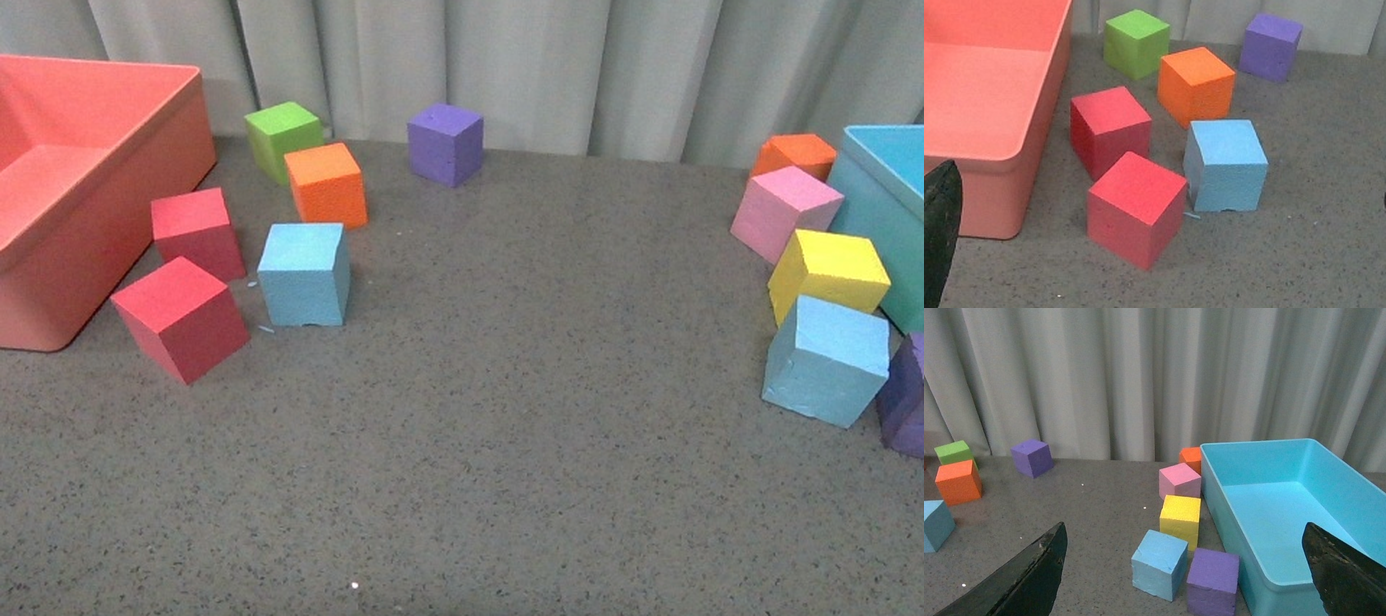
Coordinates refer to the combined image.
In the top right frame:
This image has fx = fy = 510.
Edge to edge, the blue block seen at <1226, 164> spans 8 cm.
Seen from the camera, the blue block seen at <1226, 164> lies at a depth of 43 cm.
